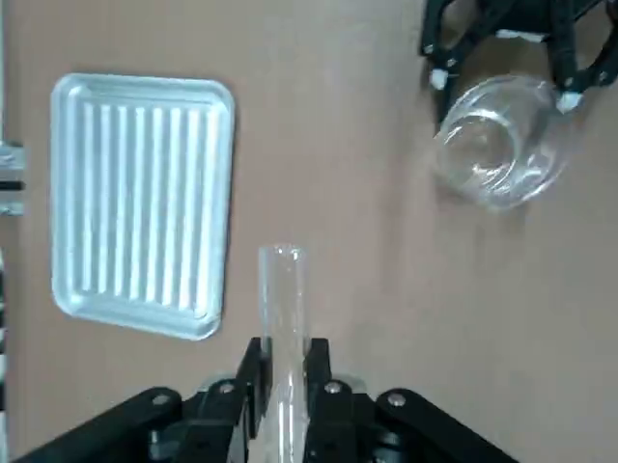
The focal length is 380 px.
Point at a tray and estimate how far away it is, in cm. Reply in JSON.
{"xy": [142, 144], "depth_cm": 38.0}
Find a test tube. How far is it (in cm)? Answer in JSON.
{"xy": [282, 262], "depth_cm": 13.8}
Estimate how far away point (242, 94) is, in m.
0.36
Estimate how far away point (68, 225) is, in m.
0.41
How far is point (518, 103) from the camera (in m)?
0.31
